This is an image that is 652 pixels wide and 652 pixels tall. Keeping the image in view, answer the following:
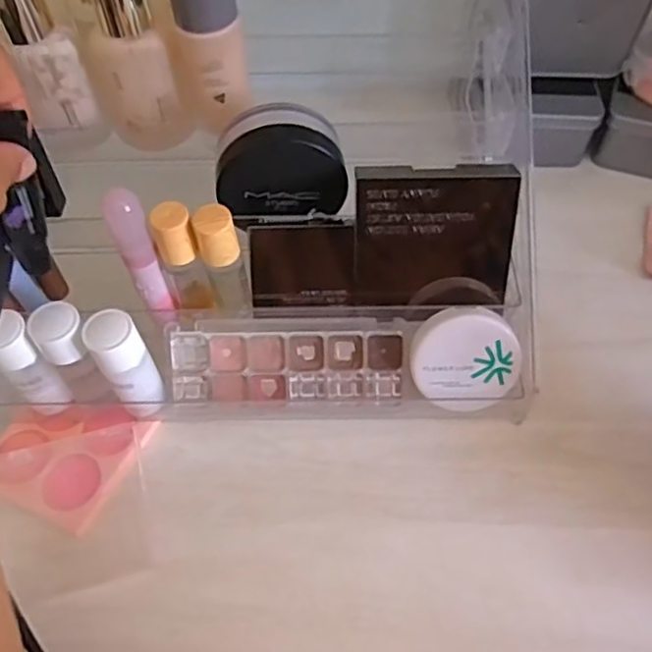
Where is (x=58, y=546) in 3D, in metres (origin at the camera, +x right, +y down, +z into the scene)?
(-0.134, 0.111, 0.326)

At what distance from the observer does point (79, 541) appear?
32.9 centimetres

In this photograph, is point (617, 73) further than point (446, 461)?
Yes

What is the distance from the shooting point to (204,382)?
0.354m

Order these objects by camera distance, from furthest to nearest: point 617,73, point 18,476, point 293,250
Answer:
point 293,250 > point 617,73 > point 18,476

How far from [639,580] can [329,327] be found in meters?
0.197

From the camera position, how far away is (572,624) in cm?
30.6

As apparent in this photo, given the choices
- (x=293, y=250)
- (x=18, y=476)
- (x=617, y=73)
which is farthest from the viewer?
(x=293, y=250)

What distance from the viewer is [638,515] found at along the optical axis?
1.095 feet

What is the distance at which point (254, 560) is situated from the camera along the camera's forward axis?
1.076 ft

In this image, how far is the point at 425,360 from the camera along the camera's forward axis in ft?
1.108

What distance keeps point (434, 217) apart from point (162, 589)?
22.8cm

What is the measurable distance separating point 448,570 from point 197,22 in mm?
289

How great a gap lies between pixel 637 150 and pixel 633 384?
0.189 m

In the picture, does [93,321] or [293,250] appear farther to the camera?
[293,250]

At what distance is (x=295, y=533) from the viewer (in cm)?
33.4

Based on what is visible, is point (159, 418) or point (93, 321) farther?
point (159, 418)

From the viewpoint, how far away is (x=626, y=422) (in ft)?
1.195

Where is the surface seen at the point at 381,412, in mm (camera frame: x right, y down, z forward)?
(31, 48, 358)

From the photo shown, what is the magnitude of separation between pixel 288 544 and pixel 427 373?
113mm

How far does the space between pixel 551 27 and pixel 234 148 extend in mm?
258

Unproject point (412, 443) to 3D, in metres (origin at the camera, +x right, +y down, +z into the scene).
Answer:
(0.047, 0.064, 0.353)

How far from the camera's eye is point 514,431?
1.179 feet
